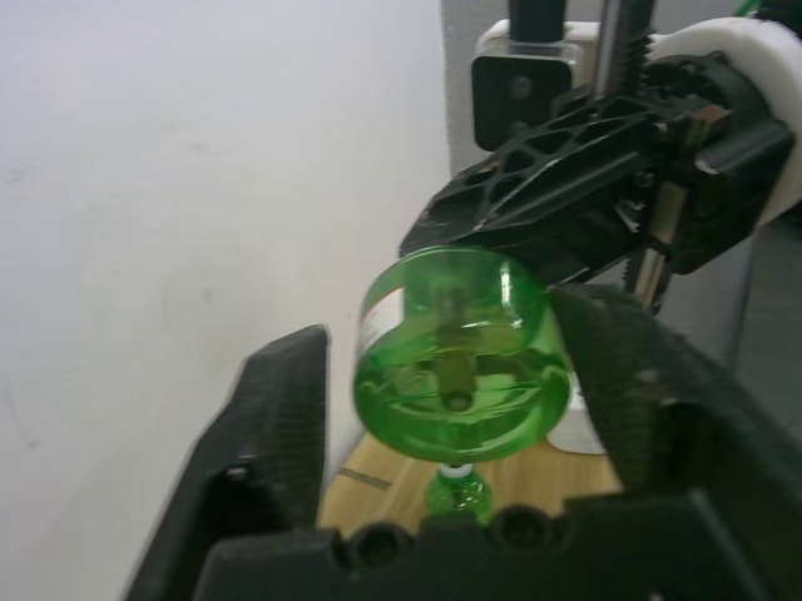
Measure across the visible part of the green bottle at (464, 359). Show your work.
Physical span ≈ 4.8 cm
Edge pixels: (453, 464), (476, 248)
Apparent span = √((476 - 453)² + (464 - 248)²) = 217 px
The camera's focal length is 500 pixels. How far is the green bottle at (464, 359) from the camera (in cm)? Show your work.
Depth = focal length × physical span / apparent span = 500 × 4.8 / 217 = 11.1 cm
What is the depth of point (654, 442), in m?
0.069
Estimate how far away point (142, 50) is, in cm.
21.0
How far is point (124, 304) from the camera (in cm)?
21.4
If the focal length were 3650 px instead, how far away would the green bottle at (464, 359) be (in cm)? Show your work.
Depth = focal length × physical span / apparent span = 3650 × 4.8 / 217 = 80.7 cm
